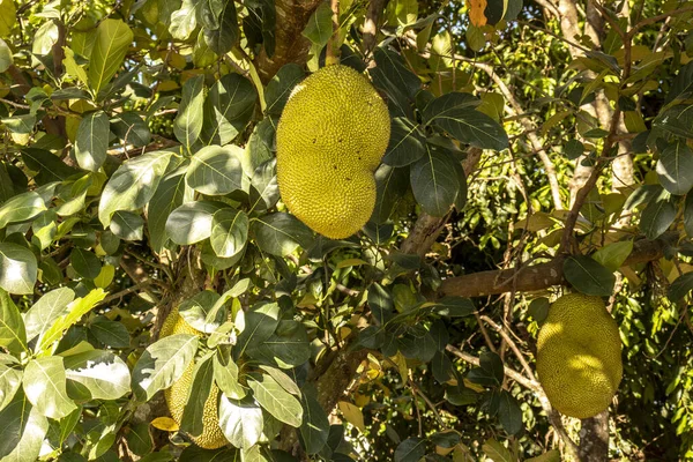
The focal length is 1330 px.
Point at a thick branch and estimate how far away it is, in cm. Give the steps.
Location: (536, 273)
Endpoints: (439, 291), (663, 250)
Apparent size = sqrt((663 - 439)^2 + (291 - 250)^2) = 228 px
Physical size ≈ 60.9 cm
Depth = focal length * physical size / apparent size = 1330 * 60.9 / 228 = 355.2 cm
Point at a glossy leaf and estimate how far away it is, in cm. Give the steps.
Location: (133, 184)
Endpoints: (98, 218), (170, 151)
Apparent size = sqrt((170 - 98)^2 + (218 - 151)^2) = 98 px
Physical size ≈ 18.5 cm
Depth = focal length * physical size / apparent size = 1330 * 18.5 / 98 = 251.1 cm
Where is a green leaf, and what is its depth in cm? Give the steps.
Location: (165, 207)
Endpoints: (151, 248), (180, 170)
Apparent size = sqrt((180 - 151)^2 + (248 - 170)^2) = 83 px
Physical size ≈ 15.9 cm
Depth = focal length * physical size / apparent size = 1330 * 15.9 / 83 = 254.8 cm
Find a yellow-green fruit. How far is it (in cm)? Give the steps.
Location: (330, 150)
Endpoints: (326, 236), (337, 65)
Apparent size = sqrt((337 - 326)^2 + (236 - 65)^2) = 171 px
Physical size ≈ 31.7 cm
Depth = focal length * physical size / apparent size = 1330 * 31.7 / 171 = 246.6 cm
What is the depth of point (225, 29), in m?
2.654
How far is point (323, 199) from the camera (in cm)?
243.0
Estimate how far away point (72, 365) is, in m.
2.425
